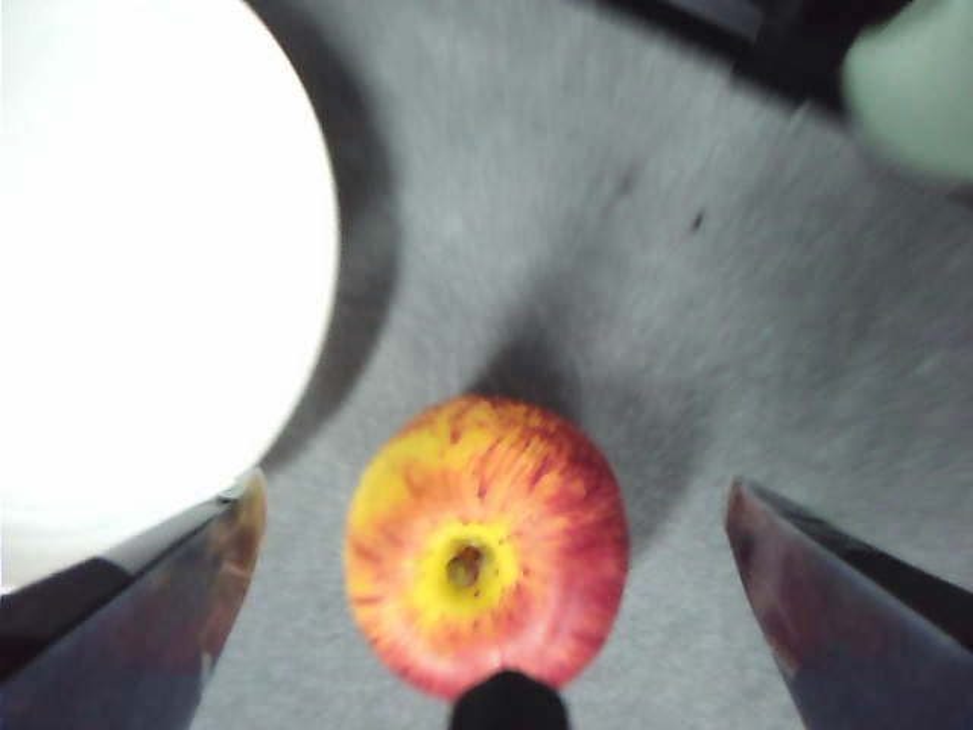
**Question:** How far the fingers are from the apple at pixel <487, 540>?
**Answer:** 2.3 centimeters

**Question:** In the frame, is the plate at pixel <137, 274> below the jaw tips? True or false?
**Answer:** False

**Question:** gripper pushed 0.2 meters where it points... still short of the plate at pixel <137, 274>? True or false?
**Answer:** False

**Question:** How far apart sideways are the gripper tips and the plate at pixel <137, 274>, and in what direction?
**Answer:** 11.5 centimeters left

